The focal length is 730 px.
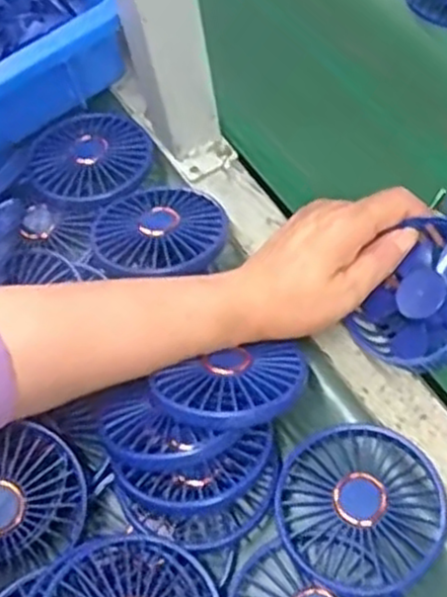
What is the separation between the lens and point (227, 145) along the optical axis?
1.719 ft

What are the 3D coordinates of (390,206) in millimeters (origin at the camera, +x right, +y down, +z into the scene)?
(98, -54, 421)

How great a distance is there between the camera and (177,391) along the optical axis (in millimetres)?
409

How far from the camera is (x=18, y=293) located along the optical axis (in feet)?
1.28

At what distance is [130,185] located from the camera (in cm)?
51.0

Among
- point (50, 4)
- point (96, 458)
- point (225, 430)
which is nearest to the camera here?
point (225, 430)

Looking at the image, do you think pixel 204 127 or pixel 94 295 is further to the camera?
pixel 204 127

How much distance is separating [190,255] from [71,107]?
16.9cm

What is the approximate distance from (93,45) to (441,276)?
28.4 centimetres

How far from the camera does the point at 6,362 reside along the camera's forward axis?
14.00 inches

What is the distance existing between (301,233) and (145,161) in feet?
0.49

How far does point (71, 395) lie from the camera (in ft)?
1.31

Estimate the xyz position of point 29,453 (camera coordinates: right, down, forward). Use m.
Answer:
(-0.103, 0.081, 0.408)

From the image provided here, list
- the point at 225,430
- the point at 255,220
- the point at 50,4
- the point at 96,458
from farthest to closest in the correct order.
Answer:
the point at 50,4 → the point at 255,220 → the point at 96,458 → the point at 225,430

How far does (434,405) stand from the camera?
42.4cm

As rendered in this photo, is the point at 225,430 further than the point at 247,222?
No

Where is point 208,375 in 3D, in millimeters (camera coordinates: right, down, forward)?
(-8, 42, 414)

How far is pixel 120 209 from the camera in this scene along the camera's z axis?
0.50 m

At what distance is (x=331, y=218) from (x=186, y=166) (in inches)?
5.72

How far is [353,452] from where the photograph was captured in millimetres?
415

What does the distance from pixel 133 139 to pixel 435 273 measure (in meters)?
0.23

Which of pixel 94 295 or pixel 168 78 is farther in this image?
pixel 168 78

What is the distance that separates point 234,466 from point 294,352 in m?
0.07
